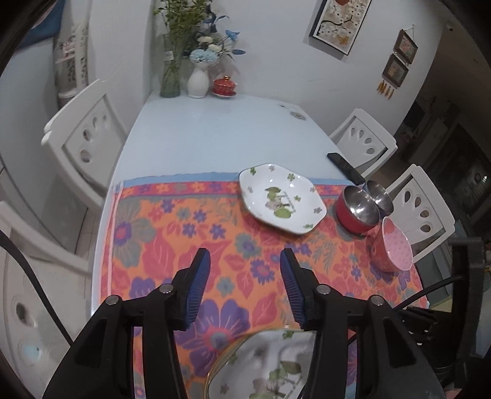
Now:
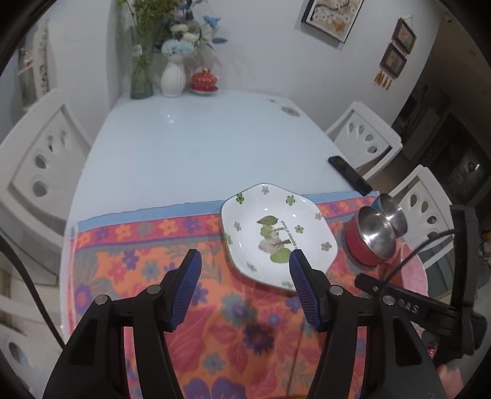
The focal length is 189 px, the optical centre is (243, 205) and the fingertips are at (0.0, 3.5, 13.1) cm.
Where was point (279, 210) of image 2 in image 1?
[282, 183]
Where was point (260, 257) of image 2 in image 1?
[266, 211]
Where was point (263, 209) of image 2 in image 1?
[270, 181]
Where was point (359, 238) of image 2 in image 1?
[344, 206]
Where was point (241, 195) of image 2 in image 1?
[254, 169]
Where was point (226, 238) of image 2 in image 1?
[242, 193]
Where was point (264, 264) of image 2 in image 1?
[269, 216]
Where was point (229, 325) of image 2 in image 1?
[240, 256]
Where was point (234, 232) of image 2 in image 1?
[247, 193]
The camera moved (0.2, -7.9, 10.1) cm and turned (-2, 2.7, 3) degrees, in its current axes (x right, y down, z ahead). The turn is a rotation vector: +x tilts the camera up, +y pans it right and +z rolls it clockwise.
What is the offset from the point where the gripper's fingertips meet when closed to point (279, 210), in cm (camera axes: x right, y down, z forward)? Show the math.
Match in image 1: (282, 183)
Lens distortion: small
Without the rotation = (282, 183) rotated by (2, -2.7, -3) degrees = (272, 175)
Disparity in y = 175 - 210 = -35 px
Pixels from centre = 175 - 205 = -30 px
Depth = (focal length · move down - pixels from centre · move ahead) / disparity = (189 · (-7.9) - (-30) · 10.1) / (-35) = (-1493.1 - (-303)) / (-35) = -1190.1 / (-35) = 34.0 cm
Right of the camera = (x - centre x) · depth / focal length = (279 - 243) · 34.0 / 189 = 6.5 cm
Down from the camera = (y - centre y) · depth / focal length = (210 - 205) · 34.0 / 189 = 0.9 cm
Offset = (right, down, depth) - fingertips = (6.5, 0.9, 34.0) - (0.0, 3.5, 13.1) = (6.5, -2.6, 20.9) cm
Would the fingertips close on that exact spot? no
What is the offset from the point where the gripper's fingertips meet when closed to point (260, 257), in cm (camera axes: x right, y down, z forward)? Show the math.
Match in image 1: (266, 211)
Lens distortion: small
Without the rotation = (266, 211) rotated by (2, -2.7, -3) degrees = (257, 203)
Disparity in y = 203 - 257 = -54 px
Pixels from centre = 203 - 205 = -2 px
Depth = (focal length · move down - pixels from centre · move ahead) / disparity = (189 · (-7.9) - (-2) · 10.1) / (-54) = (-1493.1 - (-20.2)) / (-54) = -1472.9 / (-54) = 27.3 cm
Right of the camera ≈ 2.5 cm
Down from the camera ≈ 7.8 cm
Offset = (right, down, depth) - fingertips = (2.5, 7.8, 27.3) - (0.0, 3.5, 13.1) = (2.5, 4.3, 14.2) cm
Would the fingertips close on that exact spot? no
